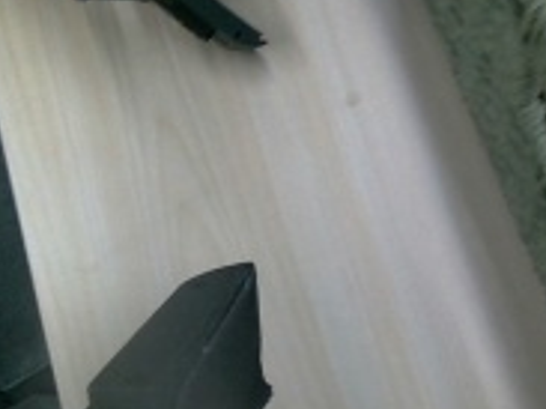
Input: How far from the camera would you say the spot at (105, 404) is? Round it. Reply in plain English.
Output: The distance from the camera to the spot at (105, 404) is 7 centimeters.
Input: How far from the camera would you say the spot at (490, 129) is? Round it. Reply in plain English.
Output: The distance from the camera to the spot at (490, 129) is 23 centimeters.
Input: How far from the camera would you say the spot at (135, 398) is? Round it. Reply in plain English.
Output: The distance from the camera to the spot at (135, 398) is 7 centimeters.
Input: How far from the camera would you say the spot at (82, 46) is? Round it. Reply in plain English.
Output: The distance from the camera to the spot at (82, 46) is 32 centimeters.
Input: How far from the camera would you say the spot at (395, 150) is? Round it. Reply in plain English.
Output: The distance from the camera to the spot at (395, 150) is 26 centimeters.
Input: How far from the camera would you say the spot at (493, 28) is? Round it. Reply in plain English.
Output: The distance from the camera to the spot at (493, 28) is 18 centimeters.
